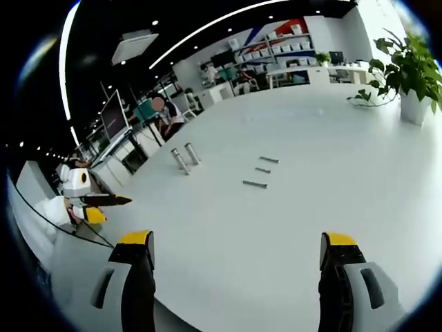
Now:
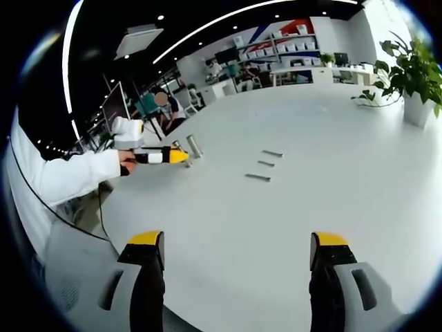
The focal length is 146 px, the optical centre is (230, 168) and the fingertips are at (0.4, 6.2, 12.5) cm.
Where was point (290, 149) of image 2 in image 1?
[286, 154]
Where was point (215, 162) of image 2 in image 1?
[213, 169]
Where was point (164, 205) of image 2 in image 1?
[163, 213]
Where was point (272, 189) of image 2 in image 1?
[269, 195]
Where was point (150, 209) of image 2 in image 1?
[150, 216]
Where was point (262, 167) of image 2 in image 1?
[259, 174]
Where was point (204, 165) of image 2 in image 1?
[202, 172]
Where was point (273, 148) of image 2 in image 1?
[269, 154]
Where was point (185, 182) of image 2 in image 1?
[183, 190]
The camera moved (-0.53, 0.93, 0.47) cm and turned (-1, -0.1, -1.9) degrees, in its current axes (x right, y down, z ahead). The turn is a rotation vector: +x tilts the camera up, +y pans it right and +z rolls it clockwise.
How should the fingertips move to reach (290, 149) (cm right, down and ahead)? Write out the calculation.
Match in image 1: (286, 154)
Lens distortion: small
With the camera's turn undone = (286, 154) rotated by (1, 0.1, 1.9) degrees = (287, 153)
Parallax in y = 153 − 149 = 4 px, too small to triangulate
Depth ≈ 29.3 cm
Right of the camera ≈ 12.9 cm
Down from the camera ≈ -4.1 cm
Offset = (right, down, depth) − fingertips = (12.9, -4.1, 29.3) − (0.4, 6.2, 12.5) = (12.5, -10.3, 16.8) cm
Between the fingers? no
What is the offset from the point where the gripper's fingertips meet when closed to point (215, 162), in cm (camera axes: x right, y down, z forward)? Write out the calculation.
Match in image 1: (213, 169)
Lens distortion: small
With the camera's turn undone = (213, 169) rotated by (1, 0.1, 1.9) degrees = (213, 166)
Parallax in y = 166 − 162 = 4 px, too small to triangulate
Depth ≈ 34.9 cm
Right of the camera ≈ -3.4 cm
Down from the camera ≈ -1.6 cm
Offset = (right, down, depth) − fingertips = (-3.4, -1.6, 34.9) − (0.4, 6.2, 12.5) = (-3.8, -7.8, 22.4) cm
Between the fingers? no
